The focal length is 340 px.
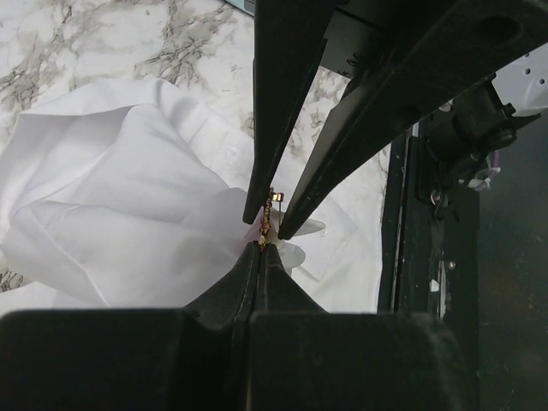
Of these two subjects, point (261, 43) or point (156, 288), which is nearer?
point (261, 43)

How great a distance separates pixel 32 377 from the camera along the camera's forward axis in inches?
1.18

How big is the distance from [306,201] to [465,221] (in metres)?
0.458

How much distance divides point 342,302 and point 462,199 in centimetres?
26.9

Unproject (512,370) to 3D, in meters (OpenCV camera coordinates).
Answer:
(0.313, 0.213, 0.440)

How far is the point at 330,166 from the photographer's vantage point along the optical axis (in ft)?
0.386

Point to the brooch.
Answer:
[267, 206]

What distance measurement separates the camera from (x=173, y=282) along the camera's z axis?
0.167 meters

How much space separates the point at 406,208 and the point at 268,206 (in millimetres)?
376

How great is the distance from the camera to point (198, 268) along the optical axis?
16.6cm

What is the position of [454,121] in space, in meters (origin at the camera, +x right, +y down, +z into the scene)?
(0.251, -0.125, 0.469)

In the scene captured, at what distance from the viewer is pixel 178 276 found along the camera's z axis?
6.56 inches

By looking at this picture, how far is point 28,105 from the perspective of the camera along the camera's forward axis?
36.8cm

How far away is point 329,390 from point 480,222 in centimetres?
57.0

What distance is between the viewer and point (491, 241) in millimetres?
503

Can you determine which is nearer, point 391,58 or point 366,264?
point 391,58

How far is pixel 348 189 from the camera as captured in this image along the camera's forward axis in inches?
17.94

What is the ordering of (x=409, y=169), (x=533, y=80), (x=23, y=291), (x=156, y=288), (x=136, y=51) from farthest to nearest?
(x=409, y=169), (x=136, y=51), (x=533, y=80), (x=23, y=291), (x=156, y=288)
